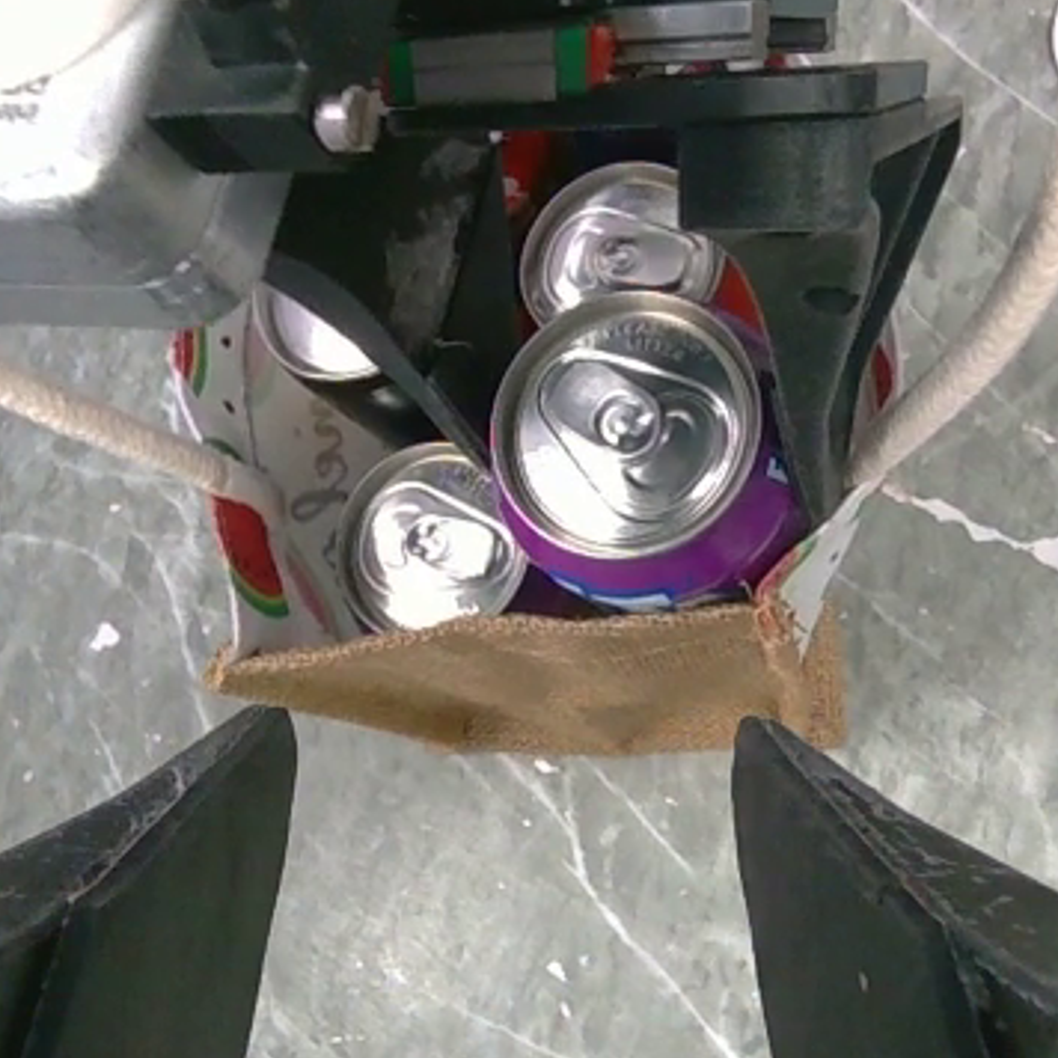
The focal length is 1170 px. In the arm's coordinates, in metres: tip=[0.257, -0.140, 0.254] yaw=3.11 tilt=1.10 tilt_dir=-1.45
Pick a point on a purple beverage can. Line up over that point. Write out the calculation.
Purple beverage can: at (640, 476)
Spot straight below the gripper: (760, 805)
Gap right in the picture ≈ -0.001 m
Gap up in the picture ≈ 0.057 m
Picture right, in the arm's axes = (cos(yaw), sin(yaw)) = (cos(3.11), sin(3.11)) = (-1.000, 0.032)
Picture up, in the arm's axes = (-sin(yaw), cos(yaw)) = (-0.032, -1.000)
Move = gap right × picture right + gap up × picture up = -0.001 × (-1.000, 0.032) + 0.057 × (-0.032, -1.000) = (-0.001, -0.057) m
New position = tip + move = (0.257, -0.140) + (-0.001, -0.057) = (0.256, -0.197) m
Distance to move = √((-0.001)² + (-0.057)²) = 0.057 m
Lined up before the move (within 0.02 m)? 0.057 ≥ 0.02, so no
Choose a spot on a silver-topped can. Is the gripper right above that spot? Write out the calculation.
Silver-topped can: at (429, 551)
Spot straight below the gripper: (760, 805)
Gap right in the picture ≈ -0.068 m
Gap up in the picture ≈ 0.061 m
Picture right, in the arm's axes = (cos(yaw), sin(yaw)) = (cos(3.11), sin(3.11)) = (-1.000, 0.032)
Picture up, in the arm's axes = (-sin(yaw), cos(yaw)) = (-0.032, -1.000)
Move = gap right × picture right + gap up × picture up = -0.068 × (-1.000, 0.032) + 0.061 × (-0.032, -1.000) = (0.066, -0.063) m
New position = tip + move = (0.257, -0.140) + (0.066, -0.063) = (0.323, -0.203) m
Distance to move = √(0.066² + (-0.063)²) = 0.091 m
Lined up (within 0.02 m)? 0.091 ≥ 0.02, so no
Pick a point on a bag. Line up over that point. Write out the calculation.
Bag: at (622, 685)
Spot straight below the gripper: (760, 805)
Gap right in the picture ≈ -0.023 m
Gap up in the picture ≈ 0.027 m
Picture right, in the arm's axes = (cos(yaw), sin(yaw)) = (cos(3.11), sin(3.11)) = (-1.000, 0.032)
Picture up, in the arm's axes = (-sin(yaw), cos(yaw)) = (-0.032, -1.000)
Move = gap right × picture right + gap up × picture up = -0.023 × (-1.000, 0.032) + 0.027 × (-0.032, -1.000) = (0.022, -0.028) m
New position = tip + move = (0.257, -0.140) + (0.022, -0.028) = (0.279, -0.168) m
Distance to move = √(0.022² + (-0.028)²) = 0.036 m
Lined up before the move (within 0.02 m)? 0.036 ≥ 0.02, so no
